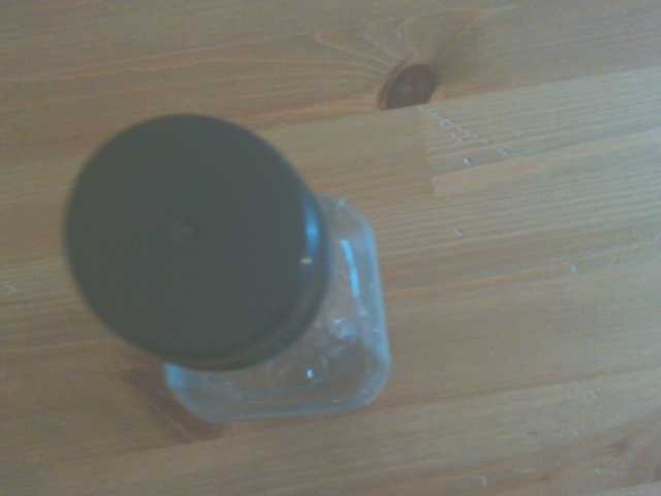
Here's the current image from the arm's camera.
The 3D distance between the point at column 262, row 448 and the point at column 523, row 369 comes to 12.2 cm.
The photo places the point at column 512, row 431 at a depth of 27.7 cm.
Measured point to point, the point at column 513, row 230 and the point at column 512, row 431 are 9.1 cm apart.
